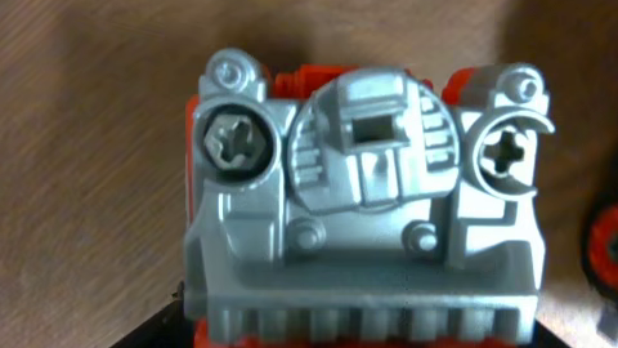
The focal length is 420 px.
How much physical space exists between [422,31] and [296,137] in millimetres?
72

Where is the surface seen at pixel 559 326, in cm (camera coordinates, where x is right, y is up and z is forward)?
(8.2, -5.0, 13.2)

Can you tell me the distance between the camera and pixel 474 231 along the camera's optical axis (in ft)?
0.204

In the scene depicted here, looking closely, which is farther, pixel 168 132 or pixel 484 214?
pixel 168 132

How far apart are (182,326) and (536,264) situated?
0.068 meters

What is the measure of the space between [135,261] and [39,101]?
2.01 inches

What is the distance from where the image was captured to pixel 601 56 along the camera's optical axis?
4.59 inches

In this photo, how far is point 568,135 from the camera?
0.121 meters

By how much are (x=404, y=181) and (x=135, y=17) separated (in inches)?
3.52

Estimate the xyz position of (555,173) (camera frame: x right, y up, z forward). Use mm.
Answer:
(75, 0, 123)

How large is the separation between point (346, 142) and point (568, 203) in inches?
3.95

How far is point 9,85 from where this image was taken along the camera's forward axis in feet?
0.373

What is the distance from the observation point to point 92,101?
0.377 feet

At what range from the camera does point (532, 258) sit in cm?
6.3

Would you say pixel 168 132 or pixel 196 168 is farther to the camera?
pixel 168 132

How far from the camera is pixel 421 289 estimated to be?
60 millimetres

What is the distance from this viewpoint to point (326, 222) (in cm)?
6.3

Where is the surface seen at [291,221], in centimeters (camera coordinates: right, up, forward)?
(-0.3, -0.7, 6.3)

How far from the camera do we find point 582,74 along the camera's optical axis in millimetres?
117

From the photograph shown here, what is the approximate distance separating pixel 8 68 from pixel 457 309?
12.4 cm

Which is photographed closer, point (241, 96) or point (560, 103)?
point (241, 96)
